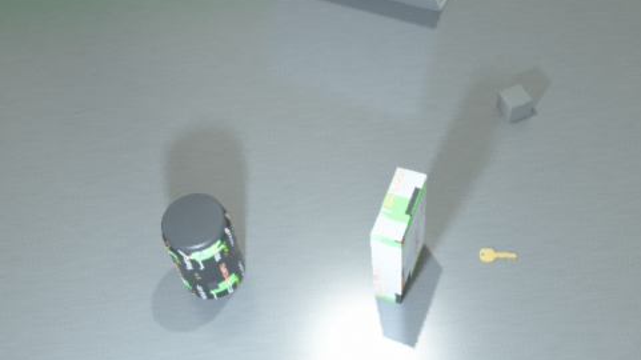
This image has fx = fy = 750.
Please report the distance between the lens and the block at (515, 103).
113.5 cm
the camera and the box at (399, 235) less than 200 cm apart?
Yes
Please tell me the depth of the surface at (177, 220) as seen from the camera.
94.2 cm
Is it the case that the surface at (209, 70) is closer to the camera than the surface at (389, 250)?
No
